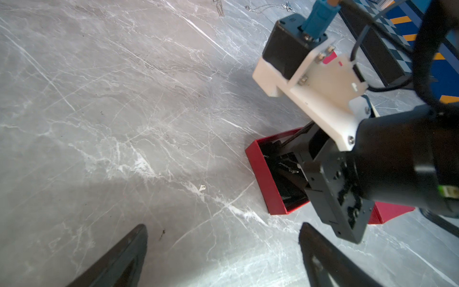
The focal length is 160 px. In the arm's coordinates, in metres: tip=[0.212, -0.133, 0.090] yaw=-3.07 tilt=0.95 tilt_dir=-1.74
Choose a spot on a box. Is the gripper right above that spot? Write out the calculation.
Box: at (266, 179)
Going straight down, the gripper lands at: (199, 228)
Gap right in the picture ≈ 0.071 m
Gap up in the picture ≈ 0.047 m
Picture right, in the arm's axes = (cos(yaw), sin(yaw)) = (cos(-3.07), sin(-3.07)) = (-0.997, -0.072)
Picture up, in the arm's axes = (-sin(yaw), cos(yaw)) = (0.072, -0.997)
Move = gap right × picture right + gap up × picture up = 0.071 × (-0.997, -0.072) + 0.047 × (0.072, -0.997) = (-0.067, -0.052) m
New position = tip + move = (0.212, -0.133) + (-0.067, -0.052) = (0.145, -0.185) m
Length of the move = √((-0.067)² + (-0.052)²) = 0.085 m
Lined up (within 0.02 m)? 0.085 ≥ 0.02, so no
